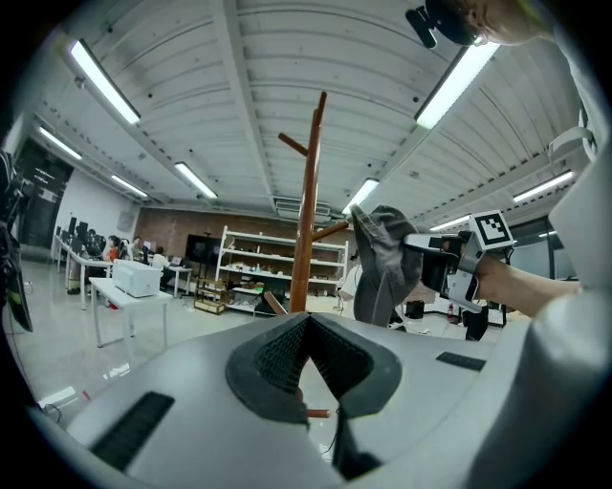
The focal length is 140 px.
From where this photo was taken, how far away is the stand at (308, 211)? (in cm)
27.6 centimeters
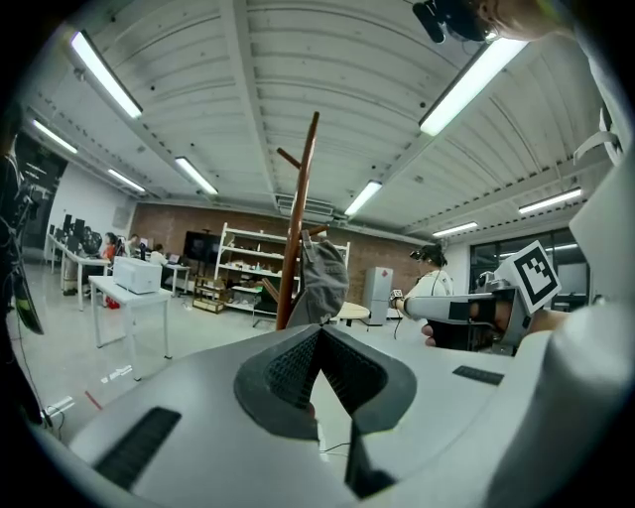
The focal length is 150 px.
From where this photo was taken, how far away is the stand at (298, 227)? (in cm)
36.5 centimeters
